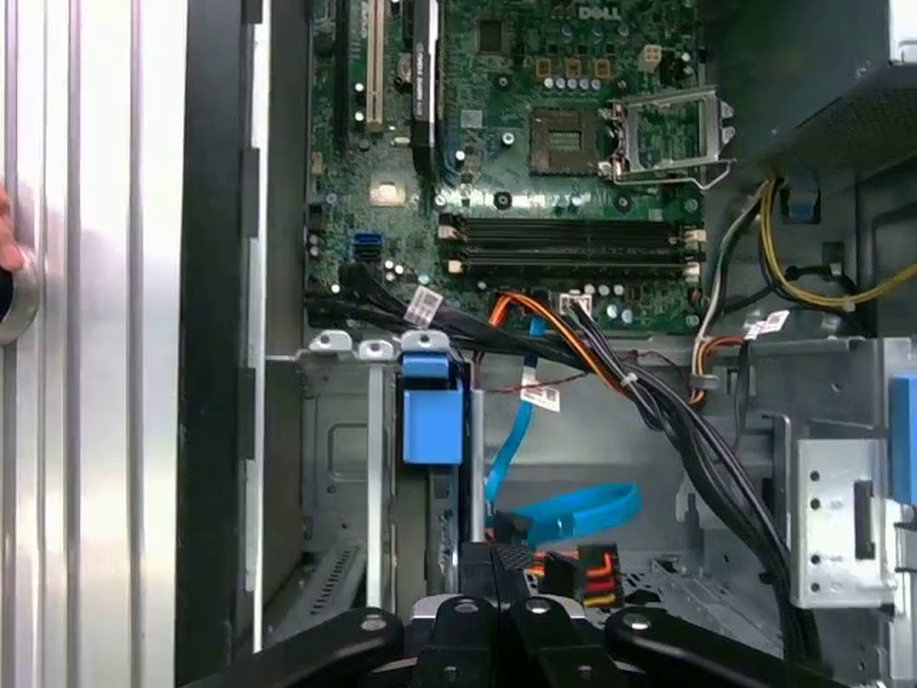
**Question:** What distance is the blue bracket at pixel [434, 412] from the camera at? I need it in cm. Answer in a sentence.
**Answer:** The blue bracket at pixel [434, 412] lies at roughly 20.6 cm from the camera.

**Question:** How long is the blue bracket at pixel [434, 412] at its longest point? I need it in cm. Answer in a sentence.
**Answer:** The estimated length of the blue bracket at pixel [434, 412] is 4.0 cm.

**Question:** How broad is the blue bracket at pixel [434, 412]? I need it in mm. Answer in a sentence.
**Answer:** To fit around the blue bracket at pixel [434, 412], the fingers should spread 22 mm.

